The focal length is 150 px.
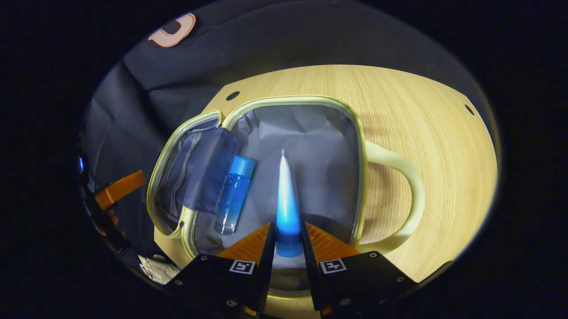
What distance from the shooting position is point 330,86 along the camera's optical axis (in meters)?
0.352

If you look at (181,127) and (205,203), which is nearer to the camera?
(205,203)

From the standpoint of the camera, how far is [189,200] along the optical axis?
154 mm

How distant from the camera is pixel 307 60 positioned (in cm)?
34.9

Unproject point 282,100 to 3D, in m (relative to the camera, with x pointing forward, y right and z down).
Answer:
(0.207, -0.005, -0.115)

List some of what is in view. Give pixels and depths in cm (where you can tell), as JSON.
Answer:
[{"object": "suitcase", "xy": [359, 168]}, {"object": "handle", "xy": [417, 192]}, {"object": "blue bottle", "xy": [233, 195], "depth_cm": 20.4}, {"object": "blue-and-white tube", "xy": [286, 199], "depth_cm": 14.2}, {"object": "wooden table", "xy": [443, 146]}]

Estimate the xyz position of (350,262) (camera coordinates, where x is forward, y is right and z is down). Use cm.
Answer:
(5.8, 3.9, 6.7)

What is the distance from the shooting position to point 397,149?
0.219 metres

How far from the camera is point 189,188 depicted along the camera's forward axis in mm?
165

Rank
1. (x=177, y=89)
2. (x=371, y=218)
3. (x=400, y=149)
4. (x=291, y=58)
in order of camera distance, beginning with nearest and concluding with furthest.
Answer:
1. (x=371, y=218)
2. (x=400, y=149)
3. (x=291, y=58)
4. (x=177, y=89)

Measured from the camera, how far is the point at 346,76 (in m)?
0.349

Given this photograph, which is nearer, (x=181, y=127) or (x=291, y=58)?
(x=181, y=127)

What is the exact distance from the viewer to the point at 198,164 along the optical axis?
0.183 meters

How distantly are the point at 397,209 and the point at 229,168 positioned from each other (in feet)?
0.976

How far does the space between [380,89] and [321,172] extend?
35.0cm

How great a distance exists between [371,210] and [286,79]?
20.33 inches

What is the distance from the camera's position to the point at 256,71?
0.418 m
